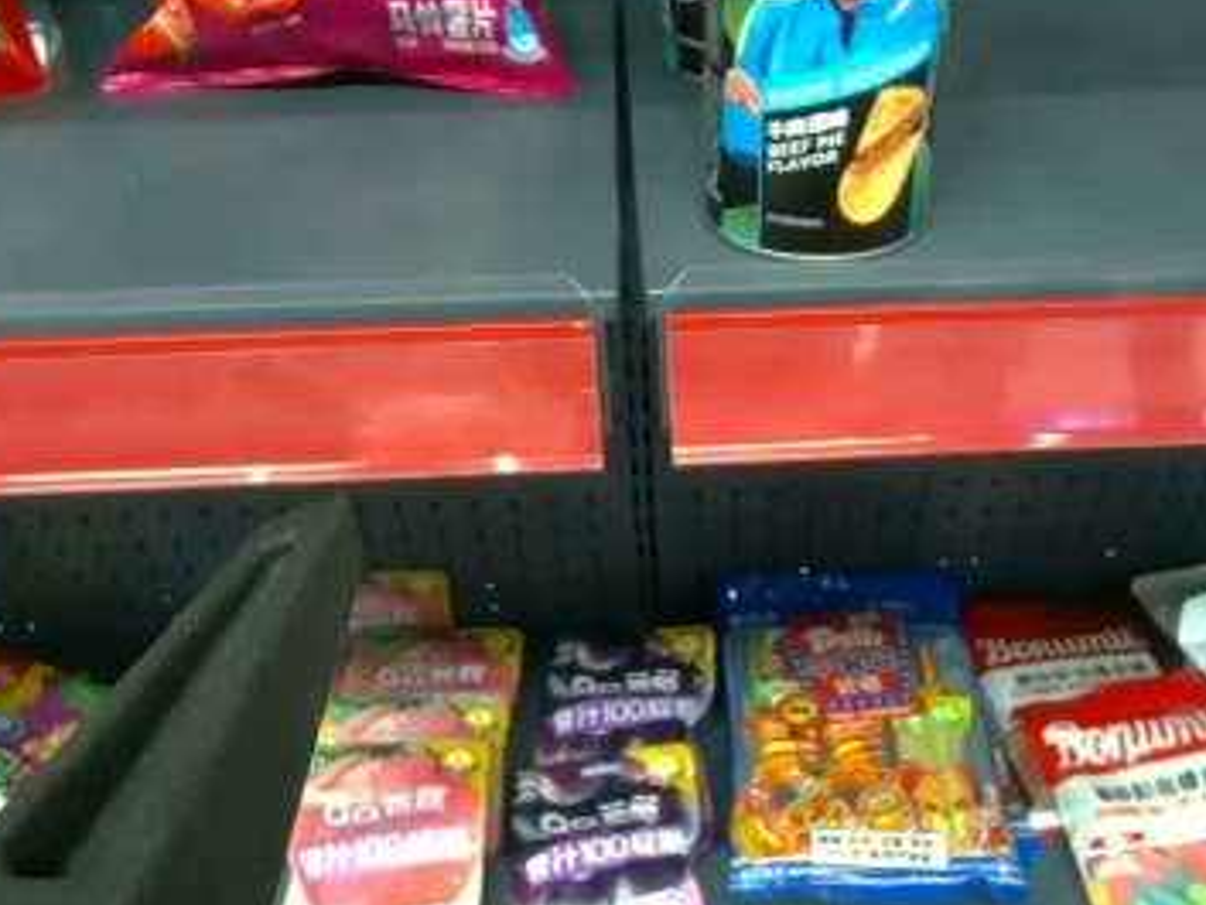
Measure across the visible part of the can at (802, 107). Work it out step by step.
Real size ≈ 6.1 cm
Opposite edges: (705, 107), (934, 107)
Size in pixels = 934 - 705 = 229 px
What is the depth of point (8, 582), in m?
0.717
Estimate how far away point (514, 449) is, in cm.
29.7
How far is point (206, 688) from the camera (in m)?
0.093
